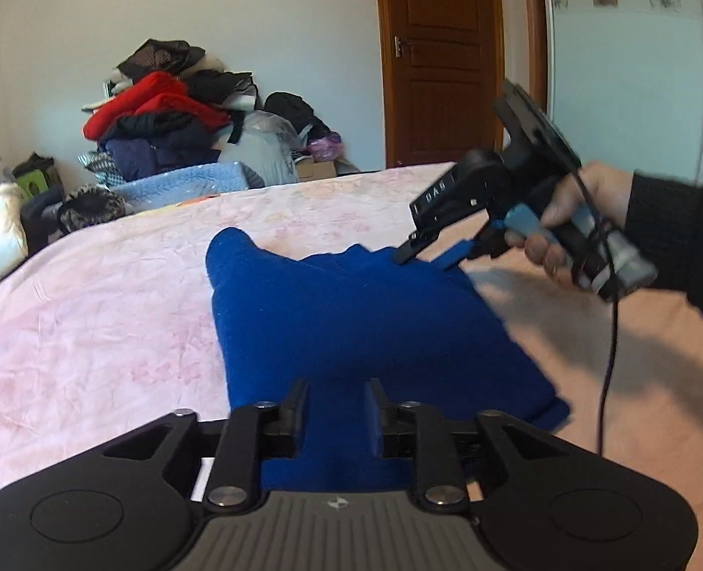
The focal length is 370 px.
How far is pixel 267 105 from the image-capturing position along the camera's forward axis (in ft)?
6.20

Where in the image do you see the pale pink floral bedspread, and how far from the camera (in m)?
[95, 326], 0.296 m

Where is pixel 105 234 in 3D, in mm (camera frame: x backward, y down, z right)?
(-502, -87, -397)

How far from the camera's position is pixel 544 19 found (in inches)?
38.75

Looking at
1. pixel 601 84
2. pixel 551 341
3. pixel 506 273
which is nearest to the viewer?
pixel 551 341

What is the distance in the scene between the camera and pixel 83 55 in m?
1.50

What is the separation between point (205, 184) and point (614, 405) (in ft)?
2.74

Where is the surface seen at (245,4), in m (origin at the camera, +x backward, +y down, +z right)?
(-1.609, -1.622, -0.583)

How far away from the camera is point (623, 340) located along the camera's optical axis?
258 millimetres

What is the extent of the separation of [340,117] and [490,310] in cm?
210.9

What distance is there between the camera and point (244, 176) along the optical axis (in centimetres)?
80.7

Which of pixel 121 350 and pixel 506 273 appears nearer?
pixel 121 350

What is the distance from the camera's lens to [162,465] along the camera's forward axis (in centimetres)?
6.3

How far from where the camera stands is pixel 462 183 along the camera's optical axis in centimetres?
24.9

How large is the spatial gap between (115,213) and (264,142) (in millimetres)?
1194

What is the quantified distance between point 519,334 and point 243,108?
1767mm

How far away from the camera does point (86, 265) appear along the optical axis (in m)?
0.41

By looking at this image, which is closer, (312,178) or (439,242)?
(439,242)
